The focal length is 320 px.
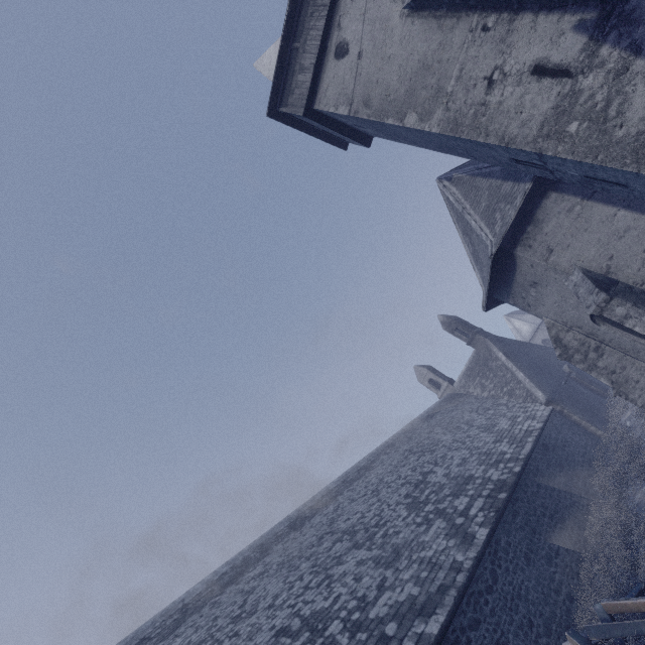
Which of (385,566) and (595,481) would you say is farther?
(595,481)

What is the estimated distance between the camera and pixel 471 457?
607 inches

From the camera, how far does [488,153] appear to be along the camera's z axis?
28.0 feet

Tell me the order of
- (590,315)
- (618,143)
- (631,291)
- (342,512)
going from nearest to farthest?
(618,143)
(631,291)
(590,315)
(342,512)

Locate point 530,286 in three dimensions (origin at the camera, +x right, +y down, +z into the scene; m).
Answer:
(7.50, -1.29, 11.62)

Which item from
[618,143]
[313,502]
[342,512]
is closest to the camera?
[618,143]

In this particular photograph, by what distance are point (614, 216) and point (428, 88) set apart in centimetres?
630

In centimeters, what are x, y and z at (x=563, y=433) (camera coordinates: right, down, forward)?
(1249, 576, 1669)

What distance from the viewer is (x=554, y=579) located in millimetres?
9438

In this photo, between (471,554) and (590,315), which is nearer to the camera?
(471,554)

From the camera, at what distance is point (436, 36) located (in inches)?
305

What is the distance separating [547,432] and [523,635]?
10.8 metres

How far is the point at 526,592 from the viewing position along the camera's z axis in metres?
8.88

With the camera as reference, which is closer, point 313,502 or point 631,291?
point 631,291

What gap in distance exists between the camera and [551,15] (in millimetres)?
6258

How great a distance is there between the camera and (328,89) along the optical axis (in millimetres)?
10172

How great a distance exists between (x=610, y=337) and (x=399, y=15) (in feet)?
38.4

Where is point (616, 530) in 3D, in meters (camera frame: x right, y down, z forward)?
(8.63, 6.11, 9.47)

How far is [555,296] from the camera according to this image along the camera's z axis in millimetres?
11133

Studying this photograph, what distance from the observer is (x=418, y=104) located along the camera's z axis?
8.26 metres

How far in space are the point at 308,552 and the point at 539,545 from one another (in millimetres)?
7894

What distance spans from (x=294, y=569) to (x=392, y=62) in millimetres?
16247

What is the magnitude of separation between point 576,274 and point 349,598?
11568 millimetres
